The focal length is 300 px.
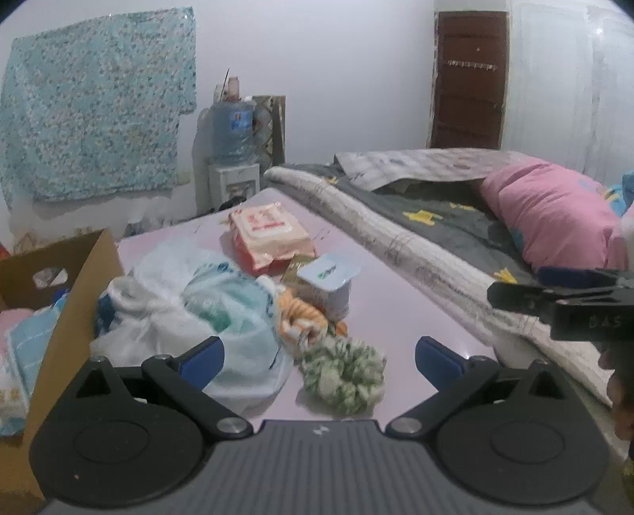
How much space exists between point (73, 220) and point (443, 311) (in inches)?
77.86

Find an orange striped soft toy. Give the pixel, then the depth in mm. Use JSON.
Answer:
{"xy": [301, 317], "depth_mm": 320}

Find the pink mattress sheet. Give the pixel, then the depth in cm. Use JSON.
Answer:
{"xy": [396, 309], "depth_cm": 37.6}

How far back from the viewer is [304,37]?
1.58 meters

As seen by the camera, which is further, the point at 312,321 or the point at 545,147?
the point at 545,147

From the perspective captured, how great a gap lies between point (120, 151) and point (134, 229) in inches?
19.20

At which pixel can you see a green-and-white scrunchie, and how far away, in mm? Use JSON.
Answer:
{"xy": [344, 376], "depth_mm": 258}

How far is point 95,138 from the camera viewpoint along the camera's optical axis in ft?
4.00

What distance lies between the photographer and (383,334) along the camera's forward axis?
0.34 metres

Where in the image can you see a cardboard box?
(67, 285)

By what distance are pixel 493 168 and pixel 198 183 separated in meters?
1.66

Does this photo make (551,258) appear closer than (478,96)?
Yes

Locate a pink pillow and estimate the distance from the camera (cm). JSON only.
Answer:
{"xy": [555, 214], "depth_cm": 37.4}

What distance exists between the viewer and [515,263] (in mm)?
446

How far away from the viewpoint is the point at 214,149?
158.8cm

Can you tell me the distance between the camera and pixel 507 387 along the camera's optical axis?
2.96 inches

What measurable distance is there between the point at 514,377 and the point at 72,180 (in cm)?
199.4

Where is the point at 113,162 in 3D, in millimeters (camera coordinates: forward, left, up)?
(1350, 1219, 634)

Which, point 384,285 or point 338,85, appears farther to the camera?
point 338,85

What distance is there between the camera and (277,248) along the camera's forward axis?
0.45 meters

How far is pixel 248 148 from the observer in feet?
5.20

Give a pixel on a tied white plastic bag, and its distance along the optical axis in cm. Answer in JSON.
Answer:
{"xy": [190, 313], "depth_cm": 23.6}

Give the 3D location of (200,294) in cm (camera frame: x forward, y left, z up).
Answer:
(25.3, 10.8, -2.2)
